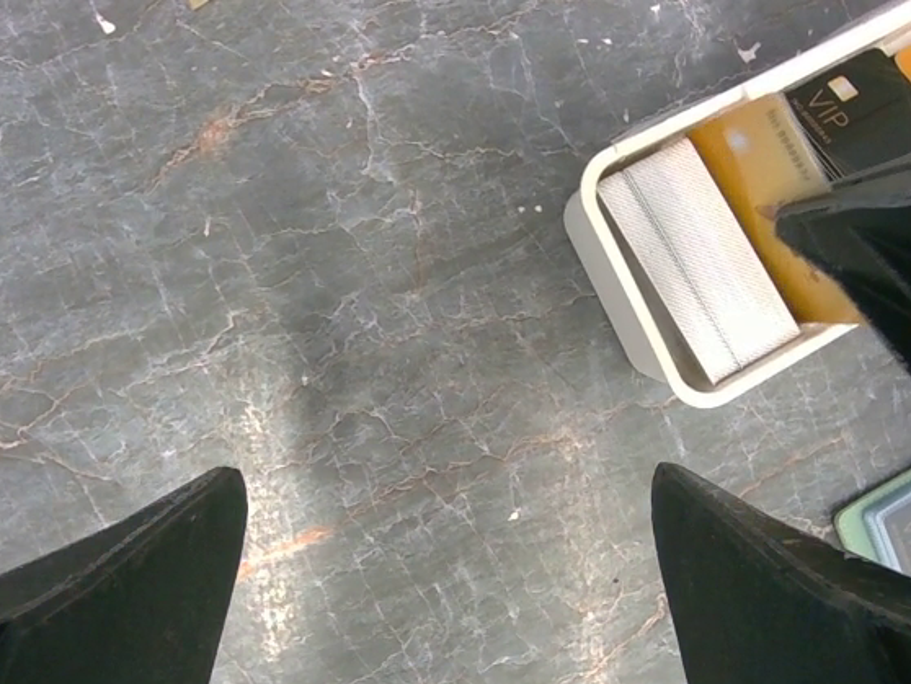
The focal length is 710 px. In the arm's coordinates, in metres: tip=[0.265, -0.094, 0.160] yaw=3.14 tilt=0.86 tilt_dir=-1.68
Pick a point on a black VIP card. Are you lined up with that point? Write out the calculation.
Black VIP card: pixel (869, 121)
Spot straight below the gripper: (406, 427)
Gap right in the picture ~ 0.195 m
Gap up in the picture ~ 0.127 m
Picture right, in the arm's axes = (cos(yaw), sin(yaw)) = (cos(3.14), sin(3.14)) = (-1.000, 0.002)
Picture up, in the arm's axes = (-sin(yaw), cos(yaw)) = (-0.002, -1.000)
Move = gap right * picture right + gap up * picture up = 0.195 * (-1.000, 0.002) + 0.127 * (-0.002, -1.000) = (-0.195, -0.127) m
New position = tip + move = (0.265, -0.094) + (-0.195, -0.127) = (0.070, -0.221) m
Length of the move = sqrt((-0.195)**2 + (-0.127)**2) = 0.233 m
Lined up (within 0.02 m)? 0.233 >= 0.02, so no
